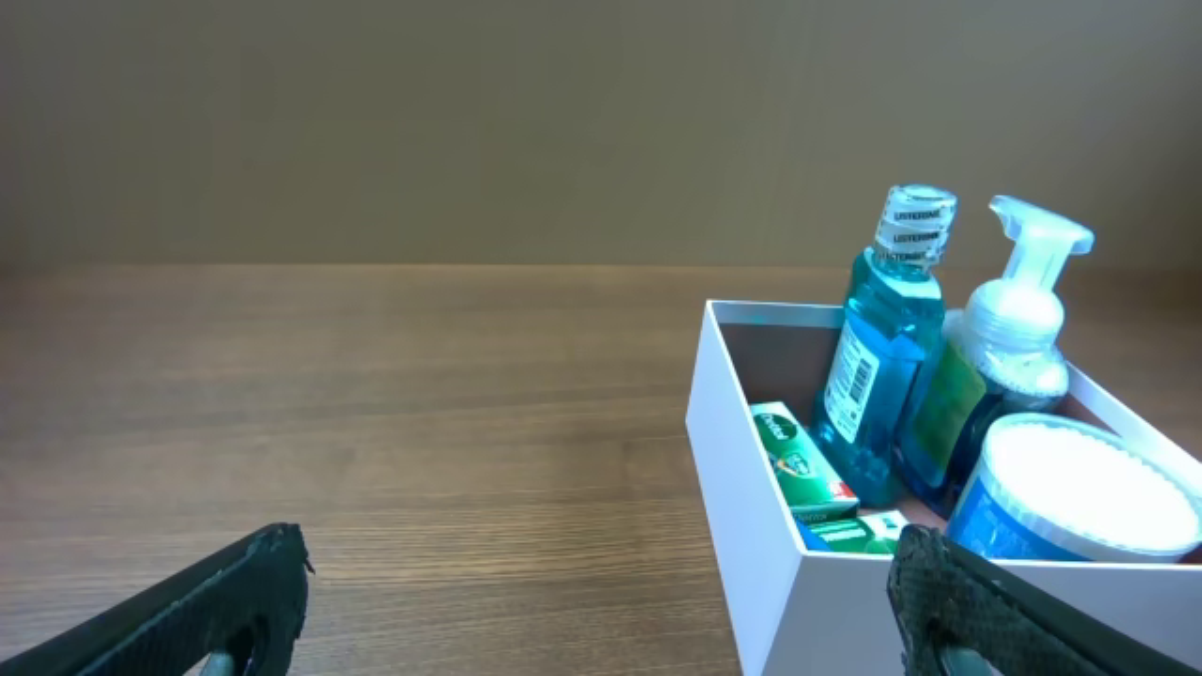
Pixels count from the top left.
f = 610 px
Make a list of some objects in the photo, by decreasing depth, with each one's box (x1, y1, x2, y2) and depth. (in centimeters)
1. green soap box: [749, 402, 858, 524], 32.2 cm
2. soap pump bottle: [898, 195, 1095, 516], 30.6 cm
3. blue mouthwash bottle: [811, 184, 958, 507], 29.9 cm
4. green soap box: [808, 511, 907, 554], 29.6 cm
5. blue round container: [947, 413, 1202, 563], 27.0 cm
6. white box: [687, 300, 1202, 676], 21.7 cm

